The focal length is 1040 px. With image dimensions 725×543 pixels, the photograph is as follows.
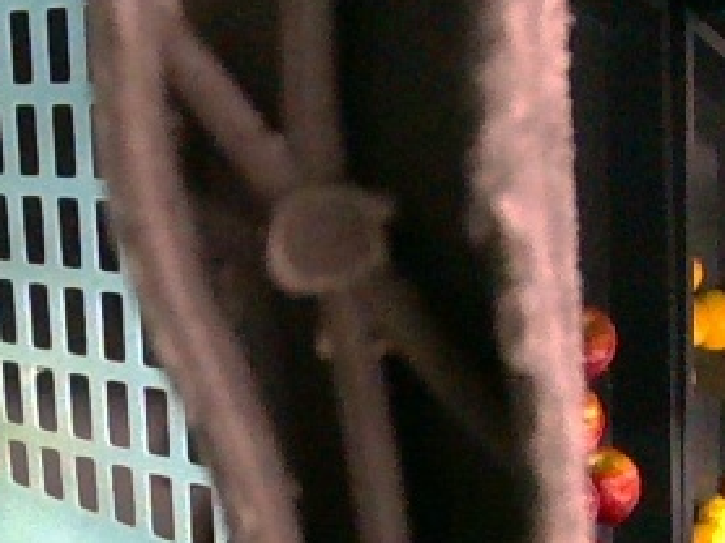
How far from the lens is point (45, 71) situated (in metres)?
0.288

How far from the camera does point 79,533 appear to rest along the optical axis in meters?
0.319

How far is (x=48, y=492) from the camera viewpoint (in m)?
0.327

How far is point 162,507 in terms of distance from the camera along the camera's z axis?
30.1 centimetres

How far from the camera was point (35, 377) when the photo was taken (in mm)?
319
